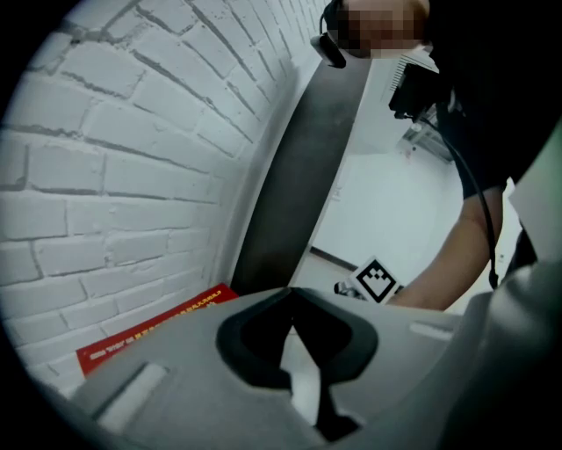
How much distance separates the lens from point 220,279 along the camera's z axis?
1.369 feet

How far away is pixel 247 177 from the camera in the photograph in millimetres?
369

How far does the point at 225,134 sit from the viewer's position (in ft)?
0.800

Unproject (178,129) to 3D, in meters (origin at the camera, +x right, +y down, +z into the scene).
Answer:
(-0.172, -0.154, 0.156)

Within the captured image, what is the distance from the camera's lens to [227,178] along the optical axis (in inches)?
12.19

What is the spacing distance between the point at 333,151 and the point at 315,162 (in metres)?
0.064

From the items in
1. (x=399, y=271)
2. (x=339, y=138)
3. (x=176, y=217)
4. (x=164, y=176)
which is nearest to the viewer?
(x=164, y=176)

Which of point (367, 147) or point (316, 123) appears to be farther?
point (367, 147)

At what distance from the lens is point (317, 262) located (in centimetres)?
285.9

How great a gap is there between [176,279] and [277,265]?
281mm

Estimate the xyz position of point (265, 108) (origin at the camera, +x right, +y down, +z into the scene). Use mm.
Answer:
(-50, -324, 303)

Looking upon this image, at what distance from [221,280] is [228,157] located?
1.292 feet

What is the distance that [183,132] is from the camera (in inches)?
6.51

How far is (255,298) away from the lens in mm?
83

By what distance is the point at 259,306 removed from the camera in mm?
73

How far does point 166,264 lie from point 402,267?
3.709 m

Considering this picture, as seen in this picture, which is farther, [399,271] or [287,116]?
[399,271]

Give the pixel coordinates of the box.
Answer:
[148, 330]
